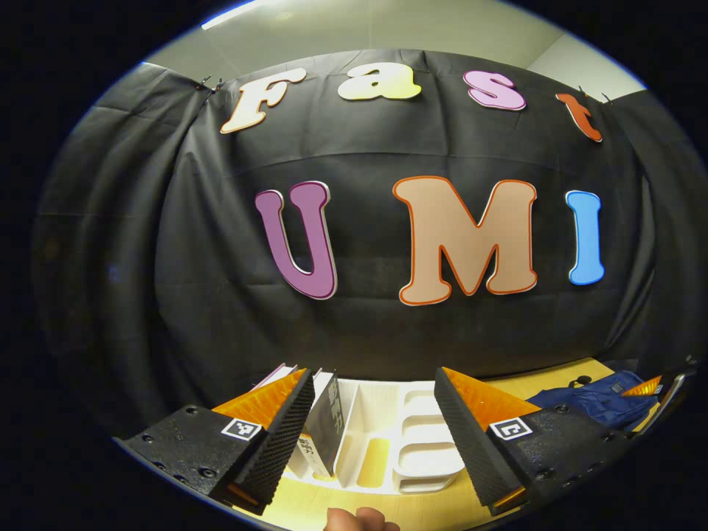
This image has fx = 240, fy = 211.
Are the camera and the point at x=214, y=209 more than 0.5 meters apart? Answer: Yes.
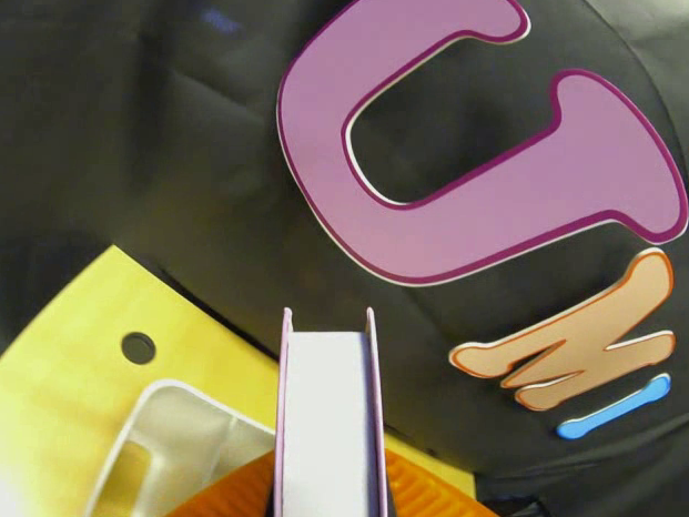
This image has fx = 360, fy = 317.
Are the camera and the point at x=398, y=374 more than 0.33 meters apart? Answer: Yes.
